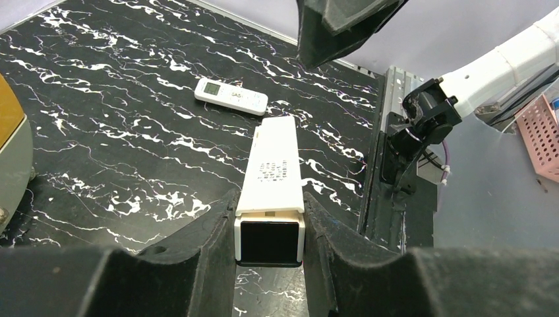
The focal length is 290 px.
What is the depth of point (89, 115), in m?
0.451
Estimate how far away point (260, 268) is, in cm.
38.0
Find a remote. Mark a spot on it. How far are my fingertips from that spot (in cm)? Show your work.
Where the fingertips would meet: at (269, 195), depth ≈ 14.9 cm
Remote: at (229, 96), depth ≈ 52.2 cm
Forward = object depth − fingertip depth = 52.2 − 14.9 = 37.3 cm
Right of the fingertips ≈ -7.9 cm
Down from the fingertips ≈ -13.7 cm
Straight-line distance = √(forward² + right² + down²) = √(37.3² + (-7.9)² + (-13.7)²) = 40.5 cm
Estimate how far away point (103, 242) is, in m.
0.352
